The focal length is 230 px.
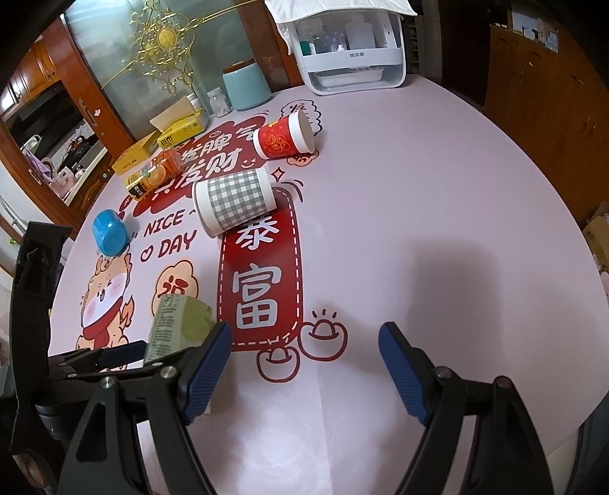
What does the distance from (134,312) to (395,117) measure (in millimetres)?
531

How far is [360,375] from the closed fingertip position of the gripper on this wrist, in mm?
79

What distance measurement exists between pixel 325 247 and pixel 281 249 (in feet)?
0.15

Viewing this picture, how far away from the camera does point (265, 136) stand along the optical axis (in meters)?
0.29

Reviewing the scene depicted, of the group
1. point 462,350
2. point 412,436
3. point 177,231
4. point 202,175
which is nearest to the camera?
point 412,436

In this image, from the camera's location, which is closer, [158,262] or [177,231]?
[158,262]

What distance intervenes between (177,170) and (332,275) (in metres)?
0.37

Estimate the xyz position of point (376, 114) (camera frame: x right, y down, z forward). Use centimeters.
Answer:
(13.4, -28.0, 36.2)

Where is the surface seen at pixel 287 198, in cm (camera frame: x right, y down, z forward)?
(-2.3, -7.9, 28.5)

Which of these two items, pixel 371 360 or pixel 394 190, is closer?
pixel 371 360

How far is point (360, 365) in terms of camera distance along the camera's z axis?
0.17 m

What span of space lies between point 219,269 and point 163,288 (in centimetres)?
8.9

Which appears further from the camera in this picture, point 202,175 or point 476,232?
point 202,175

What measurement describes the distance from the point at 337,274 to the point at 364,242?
0.145 feet

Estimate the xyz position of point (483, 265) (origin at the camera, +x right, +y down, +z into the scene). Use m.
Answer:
(0.180, 0.004, 0.185)

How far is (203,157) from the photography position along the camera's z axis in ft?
1.35

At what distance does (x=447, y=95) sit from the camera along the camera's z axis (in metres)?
0.38

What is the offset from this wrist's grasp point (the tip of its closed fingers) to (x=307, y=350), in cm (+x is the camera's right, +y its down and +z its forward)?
(0.1, 3.8, 5.8)

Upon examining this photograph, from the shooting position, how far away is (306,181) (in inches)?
11.57

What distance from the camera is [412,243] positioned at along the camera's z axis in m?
0.22

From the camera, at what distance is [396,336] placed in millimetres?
99

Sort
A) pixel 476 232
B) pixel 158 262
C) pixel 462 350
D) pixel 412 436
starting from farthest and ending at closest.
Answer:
1. pixel 158 262
2. pixel 476 232
3. pixel 462 350
4. pixel 412 436

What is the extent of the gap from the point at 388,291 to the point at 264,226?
15.7 cm

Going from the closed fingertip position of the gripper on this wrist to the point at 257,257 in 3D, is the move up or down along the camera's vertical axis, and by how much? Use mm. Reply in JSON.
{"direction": "up", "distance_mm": 41}

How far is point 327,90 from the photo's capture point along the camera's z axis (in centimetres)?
44.0

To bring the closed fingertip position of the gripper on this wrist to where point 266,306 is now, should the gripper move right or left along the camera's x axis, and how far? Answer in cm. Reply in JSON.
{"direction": "left", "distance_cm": 3.8}

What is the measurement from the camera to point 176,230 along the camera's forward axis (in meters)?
0.31
